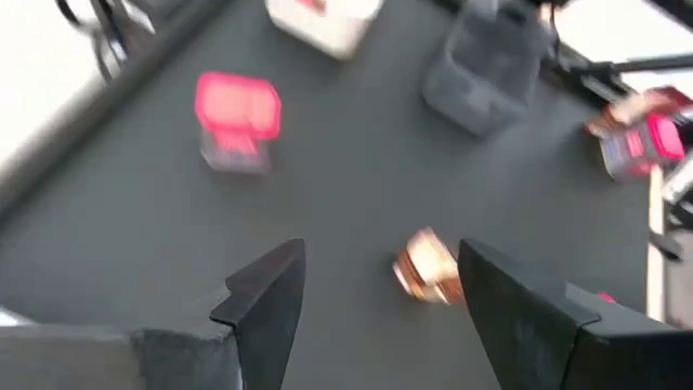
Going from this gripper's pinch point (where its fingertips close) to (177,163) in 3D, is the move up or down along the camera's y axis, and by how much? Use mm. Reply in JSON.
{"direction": "up", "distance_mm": 55}

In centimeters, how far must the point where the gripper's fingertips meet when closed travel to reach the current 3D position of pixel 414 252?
24.6

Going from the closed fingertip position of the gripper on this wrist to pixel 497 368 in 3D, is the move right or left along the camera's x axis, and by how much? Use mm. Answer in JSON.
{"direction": "right", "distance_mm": 26}

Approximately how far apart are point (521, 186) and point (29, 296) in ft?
1.799

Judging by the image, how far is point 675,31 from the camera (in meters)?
0.760

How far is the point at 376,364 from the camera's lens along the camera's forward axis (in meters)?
0.346

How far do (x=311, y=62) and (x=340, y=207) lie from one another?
19.7 centimetres

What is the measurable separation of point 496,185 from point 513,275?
1.408 ft

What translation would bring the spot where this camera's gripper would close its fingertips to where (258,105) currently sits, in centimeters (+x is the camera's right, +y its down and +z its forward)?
(-9.1, -10.1, 20.1)

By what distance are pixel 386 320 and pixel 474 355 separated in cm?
11.0

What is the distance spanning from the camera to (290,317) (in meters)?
0.089

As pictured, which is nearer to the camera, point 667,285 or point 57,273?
point 57,273

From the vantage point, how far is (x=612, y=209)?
531mm

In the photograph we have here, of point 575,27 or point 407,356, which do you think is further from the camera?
point 575,27

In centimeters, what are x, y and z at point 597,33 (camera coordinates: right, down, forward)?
(48.5, -32.4, 67.9)

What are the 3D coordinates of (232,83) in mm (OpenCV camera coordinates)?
(-104, -102, 310)

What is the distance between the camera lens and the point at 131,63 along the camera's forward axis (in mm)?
354

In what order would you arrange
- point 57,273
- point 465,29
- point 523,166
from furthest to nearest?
1. point 465,29
2. point 523,166
3. point 57,273

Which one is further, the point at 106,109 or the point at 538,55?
the point at 538,55

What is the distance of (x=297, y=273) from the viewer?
9.3cm

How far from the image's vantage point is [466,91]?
434 mm

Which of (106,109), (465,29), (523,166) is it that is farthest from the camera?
(465,29)

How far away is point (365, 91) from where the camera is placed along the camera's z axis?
0.460m

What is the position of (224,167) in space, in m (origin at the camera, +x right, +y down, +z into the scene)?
(-0.130, -0.033, 0.367)

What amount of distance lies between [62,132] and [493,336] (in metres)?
0.383

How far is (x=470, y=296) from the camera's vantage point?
0.319ft

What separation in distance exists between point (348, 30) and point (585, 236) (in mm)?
429
